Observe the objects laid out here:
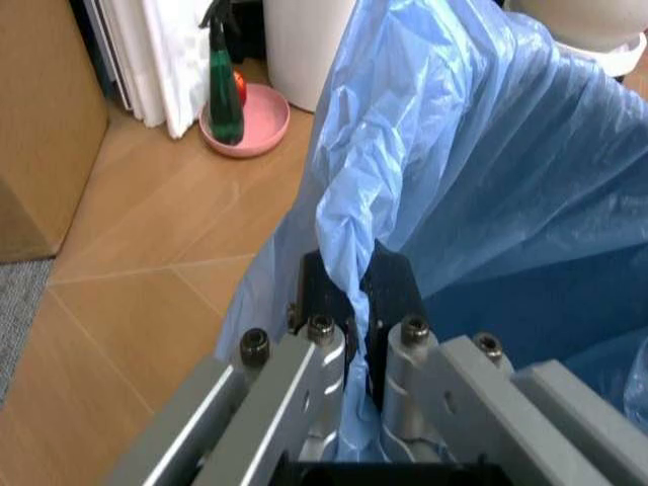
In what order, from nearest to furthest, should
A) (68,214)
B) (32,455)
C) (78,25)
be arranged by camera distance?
(32,455)
(68,214)
(78,25)

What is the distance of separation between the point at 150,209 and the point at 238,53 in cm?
48.8

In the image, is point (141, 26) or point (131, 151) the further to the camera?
point (131, 151)

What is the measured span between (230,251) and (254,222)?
6.9cm

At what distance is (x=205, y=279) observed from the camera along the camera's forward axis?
22.86 inches

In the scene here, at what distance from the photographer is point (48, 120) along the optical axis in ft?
1.872

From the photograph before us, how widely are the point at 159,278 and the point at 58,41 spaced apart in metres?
0.390

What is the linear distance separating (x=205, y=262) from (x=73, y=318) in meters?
0.215

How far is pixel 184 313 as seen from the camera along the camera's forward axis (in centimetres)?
54.7

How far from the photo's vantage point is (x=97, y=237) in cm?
61.5

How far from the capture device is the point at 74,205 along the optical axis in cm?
63.0

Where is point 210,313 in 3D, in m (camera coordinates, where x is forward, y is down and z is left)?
(0.549, 0.088, 0.184)

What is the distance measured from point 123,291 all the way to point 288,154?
398 mm

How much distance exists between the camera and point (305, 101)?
0.833 meters

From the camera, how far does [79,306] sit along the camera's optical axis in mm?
543

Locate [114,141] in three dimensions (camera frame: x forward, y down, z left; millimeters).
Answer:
(751, -178, 473)

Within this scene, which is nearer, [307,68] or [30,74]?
[30,74]

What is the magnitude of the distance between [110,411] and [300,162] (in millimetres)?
499

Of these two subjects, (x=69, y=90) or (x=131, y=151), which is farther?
(x=131, y=151)

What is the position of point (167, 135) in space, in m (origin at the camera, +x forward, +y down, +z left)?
(0.769, -0.192, 0.358)

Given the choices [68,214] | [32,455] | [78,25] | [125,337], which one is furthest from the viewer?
[78,25]

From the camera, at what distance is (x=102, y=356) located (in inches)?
19.76

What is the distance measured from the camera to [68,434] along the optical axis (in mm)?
444
